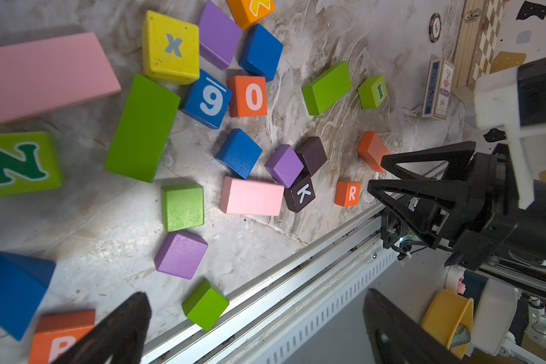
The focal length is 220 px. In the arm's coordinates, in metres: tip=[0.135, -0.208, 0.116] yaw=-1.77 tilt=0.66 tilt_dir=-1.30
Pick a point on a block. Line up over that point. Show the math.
Block: pixel (31, 78)
Spot straight below the gripper: (189, 228)
Error right in the picture ≈ -0.075 m
Error up in the picture ≈ 0.094 m
Picture right, in the arm's axes = (cos(yaw), sin(yaw)) = (cos(-1.77), sin(-1.77)) = (-0.198, -0.980)
Picture up, in the arm's axes = (-sin(yaw), cos(yaw)) = (0.980, -0.198)
Move = error right × picture right + error up × picture up = -0.075 × (-0.198, -0.980) + 0.094 × (0.980, -0.198) = (0.107, 0.055) m
Goal = tip + move = (0.135, -0.208) + (0.107, 0.055) = (0.242, -0.153) m
Distance to move = √(0.107² + 0.055²) = 0.120 m
Lined up before moving (within 0.02 m)? 0.120 ≥ 0.02, so no
